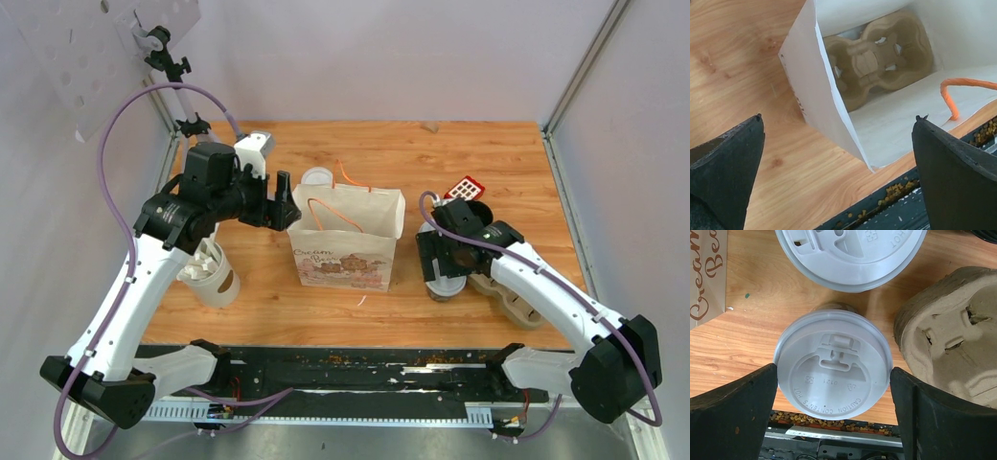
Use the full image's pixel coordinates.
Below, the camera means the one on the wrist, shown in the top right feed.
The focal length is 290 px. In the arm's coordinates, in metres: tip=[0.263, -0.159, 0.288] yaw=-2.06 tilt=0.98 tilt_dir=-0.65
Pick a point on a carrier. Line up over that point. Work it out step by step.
Carrier: pixel (879, 57)
Going straight down, the gripper lands at: (793, 111)
Gap right in the picture: about 0.133 m
Gap up in the picture: about 0.086 m
Picture right, in the arm's axes = (cos(yaw), sin(yaw)) = (cos(-2.06), sin(-2.06)) = (-0.470, -0.883)
Picture up, in the arm's axes = (-sin(yaw), cos(yaw)) = (0.883, -0.470)
Move = gap right * picture right + gap up * picture up = 0.133 * (-0.470, -0.883) + 0.086 * (0.883, -0.470) = (0.013, -0.158) m
Target = tip + move = (0.263, -0.159) + (0.013, -0.158) = (0.276, -0.317) m
Length of the move = sqrt(0.013^2 + (-0.158)^2) = 0.159 m
Lined up before moving (within 0.02 m)? 0.159 >= 0.02, so no
